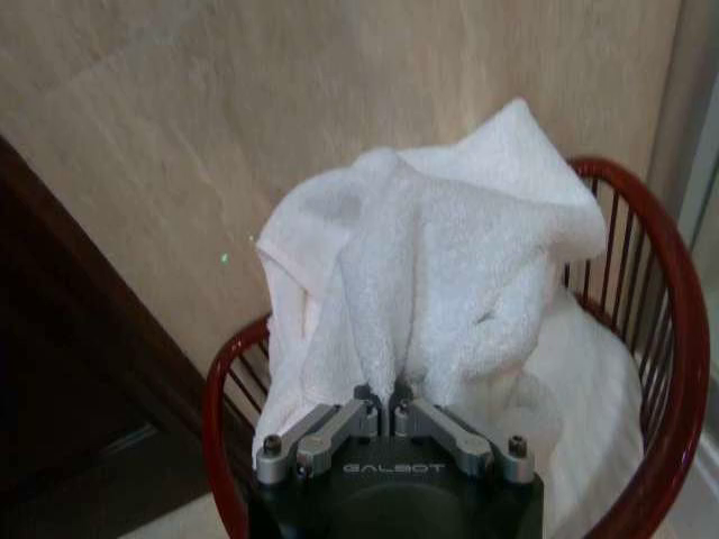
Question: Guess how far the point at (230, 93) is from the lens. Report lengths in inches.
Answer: 11 in

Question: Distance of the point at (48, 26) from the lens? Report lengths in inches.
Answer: 10 in

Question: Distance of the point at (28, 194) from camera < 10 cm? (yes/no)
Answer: No

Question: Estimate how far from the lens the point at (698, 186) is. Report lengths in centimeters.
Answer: 33 cm

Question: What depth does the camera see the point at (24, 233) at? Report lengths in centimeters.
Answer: 29 cm

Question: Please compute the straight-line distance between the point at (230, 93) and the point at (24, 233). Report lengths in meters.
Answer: 0.18 m

